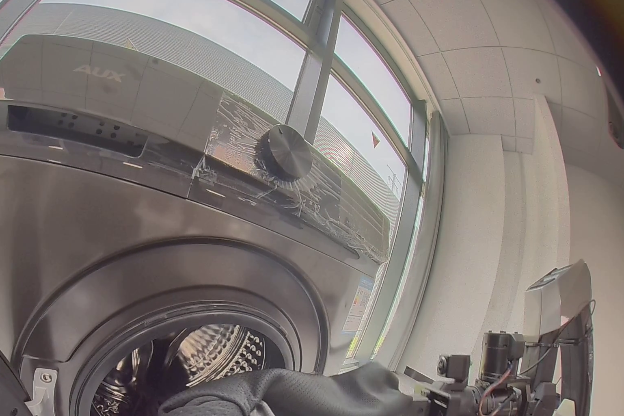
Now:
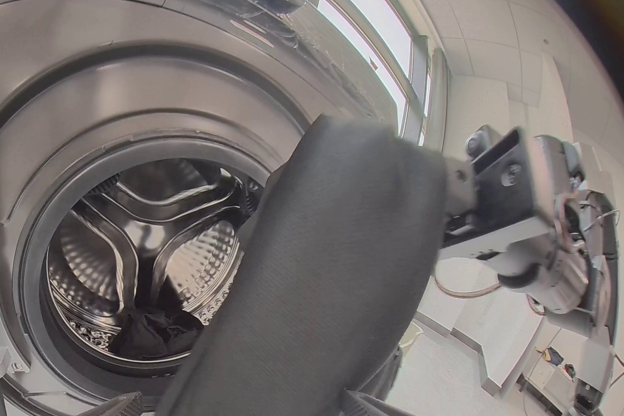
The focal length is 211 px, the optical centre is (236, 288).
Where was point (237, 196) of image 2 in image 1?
hidden
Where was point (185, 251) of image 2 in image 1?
[193, 335]
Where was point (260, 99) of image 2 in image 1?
[265, 266]
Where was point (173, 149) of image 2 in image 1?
[195, 320]
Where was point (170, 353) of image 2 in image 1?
out of view
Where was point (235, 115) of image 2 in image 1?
[244, 283]
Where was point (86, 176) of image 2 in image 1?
[130, 341]
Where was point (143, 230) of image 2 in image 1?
hidden
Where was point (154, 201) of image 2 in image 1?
hidden
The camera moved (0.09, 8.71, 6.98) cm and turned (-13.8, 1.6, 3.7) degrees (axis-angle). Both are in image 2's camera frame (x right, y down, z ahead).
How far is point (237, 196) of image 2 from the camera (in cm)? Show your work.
Match in image 1: hidden, so can't triangulate
Estimated depth ≈ 49.5 cm
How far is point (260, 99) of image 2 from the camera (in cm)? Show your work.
Match in image 1: (265, 266)
Lens distortion: too large to triangulate
Estimated depth ≈ 14.7 cm
